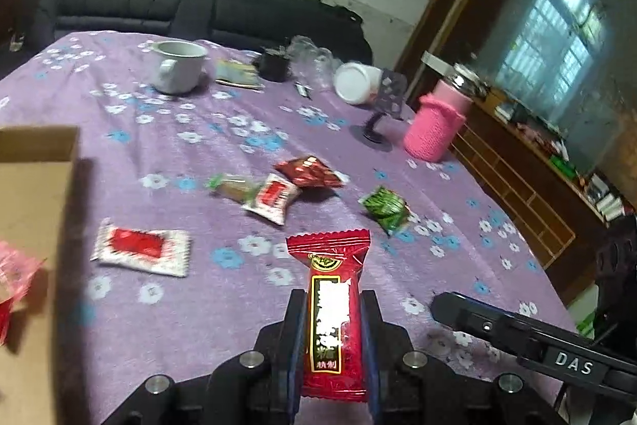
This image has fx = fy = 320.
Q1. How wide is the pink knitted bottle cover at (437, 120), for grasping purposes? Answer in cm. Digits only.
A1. 7.4

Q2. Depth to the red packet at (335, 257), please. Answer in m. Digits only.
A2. 0.123

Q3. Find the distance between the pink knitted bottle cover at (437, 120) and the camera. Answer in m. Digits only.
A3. 0.496

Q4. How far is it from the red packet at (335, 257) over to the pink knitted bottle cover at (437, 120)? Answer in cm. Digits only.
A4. 44.9

